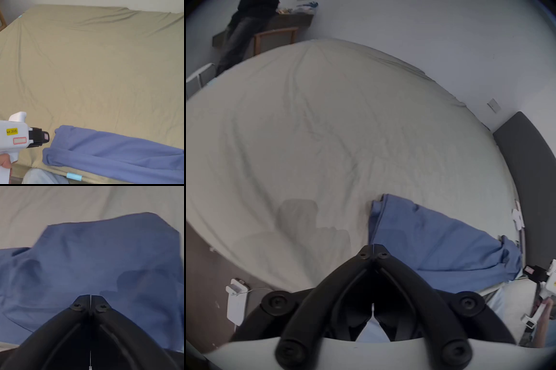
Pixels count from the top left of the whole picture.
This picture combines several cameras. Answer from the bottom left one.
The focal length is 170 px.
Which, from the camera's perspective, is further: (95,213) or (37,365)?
(95,213)

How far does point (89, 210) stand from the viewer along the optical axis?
0.263m

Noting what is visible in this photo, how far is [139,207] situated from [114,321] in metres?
0.222

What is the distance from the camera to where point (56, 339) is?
0.237 ft

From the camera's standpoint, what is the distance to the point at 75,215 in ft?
0.868

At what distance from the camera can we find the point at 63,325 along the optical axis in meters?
0.081

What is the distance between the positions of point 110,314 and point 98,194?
0.799ft

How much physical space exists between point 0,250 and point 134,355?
0.937 ft

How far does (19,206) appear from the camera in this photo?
297 millimetres

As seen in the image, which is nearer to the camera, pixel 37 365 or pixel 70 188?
pixel 37 365

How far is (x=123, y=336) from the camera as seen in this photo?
7.5cm

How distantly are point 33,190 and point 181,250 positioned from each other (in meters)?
0.307

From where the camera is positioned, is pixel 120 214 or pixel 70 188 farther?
pixel 70 188

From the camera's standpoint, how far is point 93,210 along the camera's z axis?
26.1 cm

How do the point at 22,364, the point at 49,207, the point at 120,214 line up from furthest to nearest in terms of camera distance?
the point at 49,207
the point at 120,214
the point at 22,364

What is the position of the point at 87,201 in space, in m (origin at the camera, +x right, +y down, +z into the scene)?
(-0.007, -0.133, 0.269)

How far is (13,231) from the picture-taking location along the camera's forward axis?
282 mm

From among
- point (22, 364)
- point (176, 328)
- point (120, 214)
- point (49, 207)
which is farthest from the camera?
point (49, 207)

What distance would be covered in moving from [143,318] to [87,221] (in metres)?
0.169

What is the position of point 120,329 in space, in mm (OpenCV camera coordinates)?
(13, 25, 79)

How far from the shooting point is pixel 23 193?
1.005ft

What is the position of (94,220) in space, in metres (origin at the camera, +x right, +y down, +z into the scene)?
(0.005, -0.091, 0.256)
